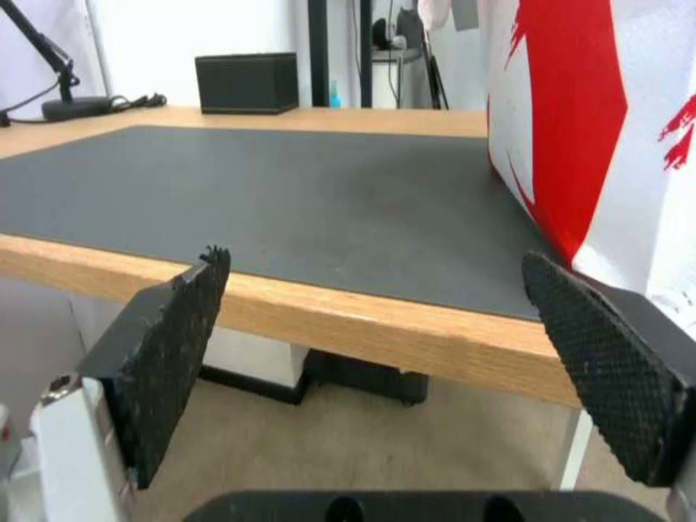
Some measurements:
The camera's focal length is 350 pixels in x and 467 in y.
<question>the surface at <413, 417> vs the surface at <541, 109>, which is further away
Tell me briefly.</question>
<answer>It would be the surface at <413, 417>.</answer>
<question>the surface at <479, 170> vs the surface at <477, 138>, which is further away
Tell me briefly.</question>
<answer>It would be the surface at <477, 138>.</answer>
<question>the surface at <219, 132> vs the surface at <382, 305>, which is further away
Tell me briefly.</question>
<answer>It would be the surface at <219, 132>.</answer>
<question>Distance, the surface at <541, 109> to the surface at <413, 417>? Tell me briefly.</question>
<answer>About 41.3 inches, straight-line.</answer>
